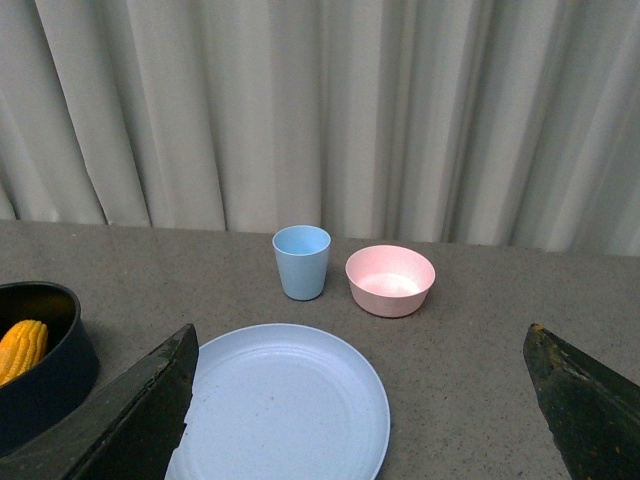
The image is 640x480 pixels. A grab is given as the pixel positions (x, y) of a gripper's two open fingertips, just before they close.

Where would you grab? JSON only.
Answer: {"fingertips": [[270, 273], [336, 267]]}

